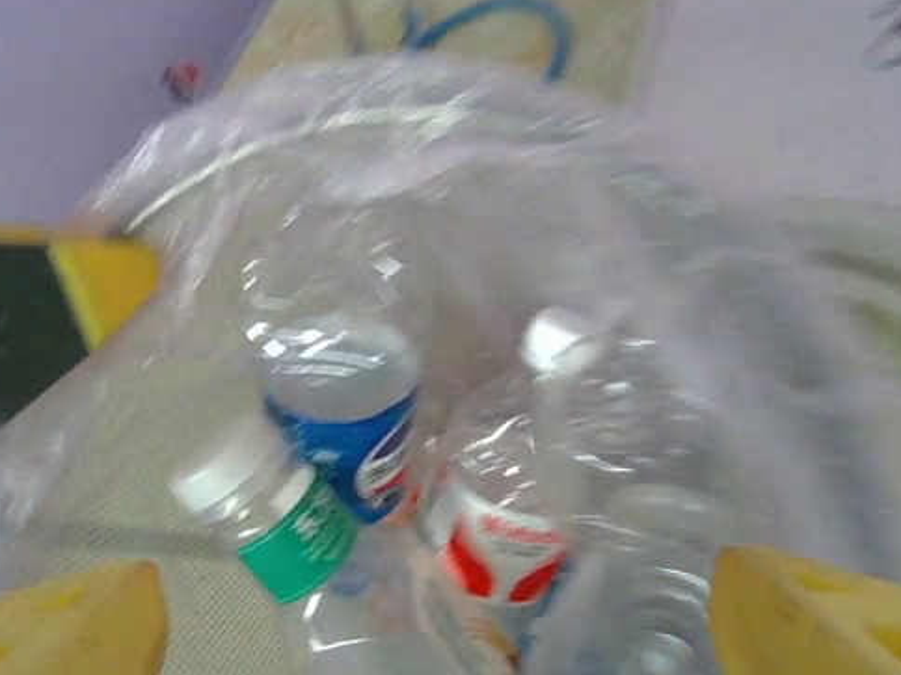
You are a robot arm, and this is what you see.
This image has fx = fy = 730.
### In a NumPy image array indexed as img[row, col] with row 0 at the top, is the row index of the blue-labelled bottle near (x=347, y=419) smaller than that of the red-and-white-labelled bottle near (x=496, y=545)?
Yes.

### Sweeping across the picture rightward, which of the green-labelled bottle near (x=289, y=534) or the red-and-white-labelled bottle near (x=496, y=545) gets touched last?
The red-and-white-labelled bottle.

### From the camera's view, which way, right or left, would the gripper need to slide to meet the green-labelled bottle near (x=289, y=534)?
Left.

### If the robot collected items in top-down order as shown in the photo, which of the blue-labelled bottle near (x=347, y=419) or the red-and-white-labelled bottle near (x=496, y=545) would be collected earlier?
The blue-labelled bottle.

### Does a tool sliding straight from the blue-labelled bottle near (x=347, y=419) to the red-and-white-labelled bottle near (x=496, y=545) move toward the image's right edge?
Yes.

